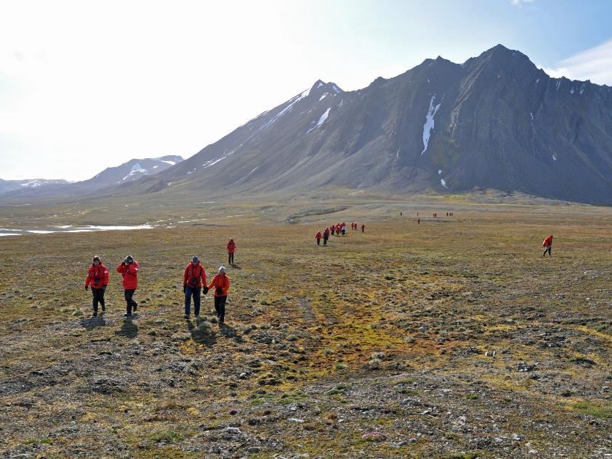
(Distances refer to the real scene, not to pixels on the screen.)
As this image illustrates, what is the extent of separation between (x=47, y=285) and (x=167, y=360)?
1798cm

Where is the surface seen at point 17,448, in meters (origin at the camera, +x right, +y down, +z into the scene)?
(-5.88, 4.46, 8.81)

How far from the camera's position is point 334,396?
11978 millimetres

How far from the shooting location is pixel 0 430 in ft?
31.6

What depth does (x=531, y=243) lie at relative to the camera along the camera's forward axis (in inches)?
2029

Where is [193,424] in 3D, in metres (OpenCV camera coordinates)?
(-2.69, 4.67, 10.34)

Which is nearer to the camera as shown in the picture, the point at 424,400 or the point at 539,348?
the point at 424,400

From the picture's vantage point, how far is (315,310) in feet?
75.1

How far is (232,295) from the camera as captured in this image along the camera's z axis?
84.4ft

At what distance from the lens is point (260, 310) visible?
22.4 meters

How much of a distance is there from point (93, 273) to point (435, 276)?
924 inches

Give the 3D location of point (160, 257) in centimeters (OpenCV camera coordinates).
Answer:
(-1436, 277, 4270)

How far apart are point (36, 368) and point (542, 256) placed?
40137 mm

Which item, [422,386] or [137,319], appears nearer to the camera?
[422,386]

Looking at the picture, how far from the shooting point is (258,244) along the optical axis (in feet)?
183

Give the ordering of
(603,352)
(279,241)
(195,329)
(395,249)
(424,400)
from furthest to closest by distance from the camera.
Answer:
(279,241), (395,249), (195,329), (603,352), (424,400)

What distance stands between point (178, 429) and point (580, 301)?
21476 mm

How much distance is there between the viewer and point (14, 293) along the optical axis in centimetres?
2524

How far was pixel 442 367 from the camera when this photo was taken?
14.6 meters

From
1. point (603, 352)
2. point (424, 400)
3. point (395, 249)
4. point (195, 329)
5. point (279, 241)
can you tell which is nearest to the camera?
point (424, 400)

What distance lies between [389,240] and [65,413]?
5100cm

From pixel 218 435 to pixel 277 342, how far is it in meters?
7.85

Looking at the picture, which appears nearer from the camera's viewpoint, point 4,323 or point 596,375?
point 596,375
